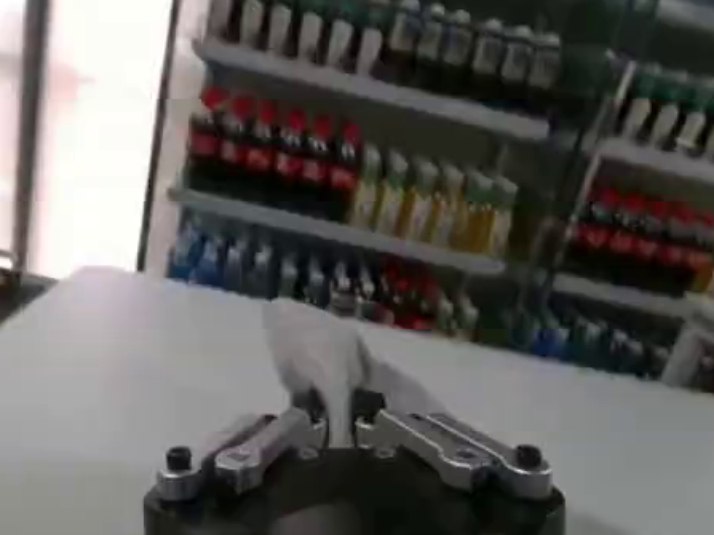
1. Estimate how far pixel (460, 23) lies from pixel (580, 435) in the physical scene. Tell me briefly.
~3.5 ft
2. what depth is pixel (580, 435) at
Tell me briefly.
1.7 ft from the camera.
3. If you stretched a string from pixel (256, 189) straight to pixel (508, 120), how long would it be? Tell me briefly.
Around 2.1 ft, point to point.
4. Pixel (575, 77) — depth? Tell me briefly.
Approximately 4.3 ft.
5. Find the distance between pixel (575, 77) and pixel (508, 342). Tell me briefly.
Roughly 2.2 ft in a straight line.
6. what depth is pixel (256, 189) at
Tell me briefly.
About 4.4 ft from the camera.
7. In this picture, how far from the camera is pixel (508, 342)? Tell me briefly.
Close to 4.6 ft.
